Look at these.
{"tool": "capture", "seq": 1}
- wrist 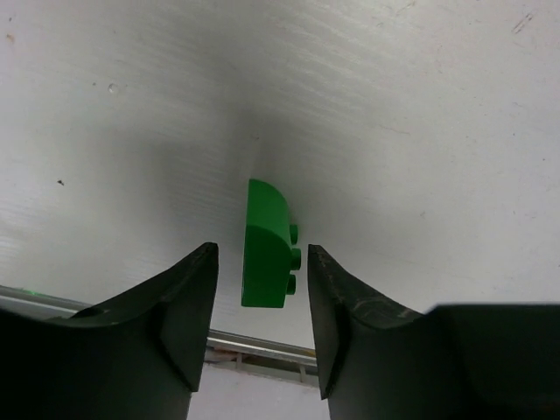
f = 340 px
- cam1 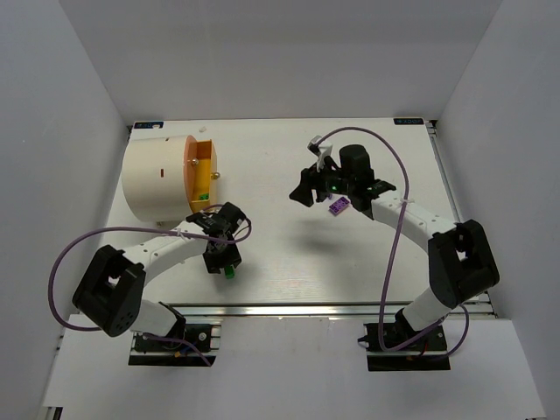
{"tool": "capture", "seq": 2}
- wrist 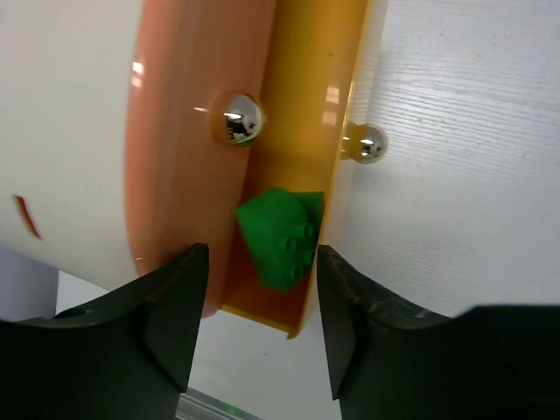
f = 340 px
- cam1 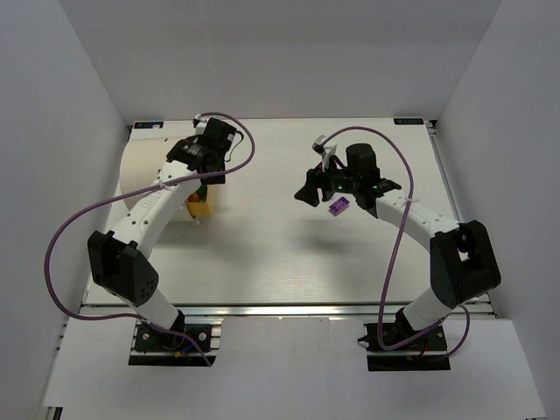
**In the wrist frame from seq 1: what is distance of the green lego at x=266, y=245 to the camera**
The depth is 133 millimeters.

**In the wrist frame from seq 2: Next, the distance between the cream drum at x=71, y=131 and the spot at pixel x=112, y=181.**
It's about 23 millimeters.

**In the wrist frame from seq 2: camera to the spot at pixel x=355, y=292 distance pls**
About 91 millimeters from the camera.

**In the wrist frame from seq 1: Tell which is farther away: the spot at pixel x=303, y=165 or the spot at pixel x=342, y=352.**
It would be the spot at pixel x=303, y=165.

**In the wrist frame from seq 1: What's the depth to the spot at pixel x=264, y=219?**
Its depth is about 132 millimeters.

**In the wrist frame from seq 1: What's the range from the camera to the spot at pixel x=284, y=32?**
Looks like 115 millimeters.

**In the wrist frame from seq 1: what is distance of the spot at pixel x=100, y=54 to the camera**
About 119 millimeters from the camera.

